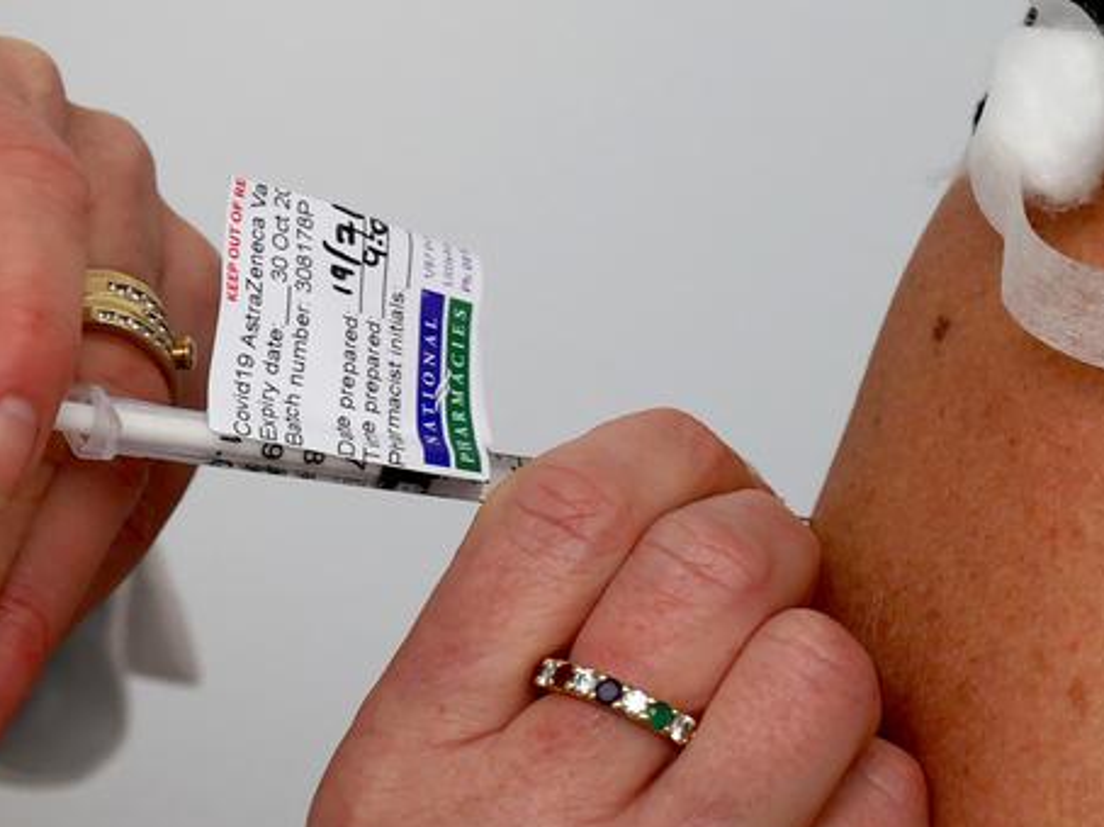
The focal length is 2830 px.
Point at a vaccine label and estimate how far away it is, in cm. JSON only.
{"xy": [346, 336], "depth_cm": 34.1}
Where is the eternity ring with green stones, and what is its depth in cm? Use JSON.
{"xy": [616, 699], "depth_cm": 31.0}
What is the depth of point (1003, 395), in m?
0.312
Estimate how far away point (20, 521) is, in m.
0.361
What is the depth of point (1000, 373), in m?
0.312
